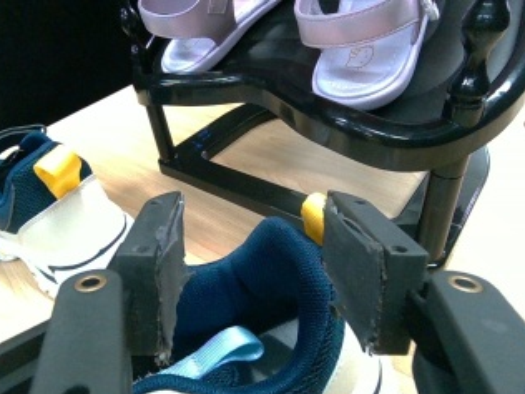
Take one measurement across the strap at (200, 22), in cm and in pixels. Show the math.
Actual size: about 6.4 cm
Opposite edges: (143, 22), (235, 22)
Apparent size = 235 - 143 = 92 px
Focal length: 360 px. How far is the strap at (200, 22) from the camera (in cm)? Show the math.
Depth = focal length * actual size / apparent size = 360 * 6.4 / 92 = 25.0 cm
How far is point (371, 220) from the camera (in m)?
0.083
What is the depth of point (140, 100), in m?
0.296
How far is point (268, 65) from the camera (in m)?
0.250
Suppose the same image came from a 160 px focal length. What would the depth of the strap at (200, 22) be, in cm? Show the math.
Depth = focal length * actual size / apparent size = 160 * 6.4 / 92 = 11.1 cm
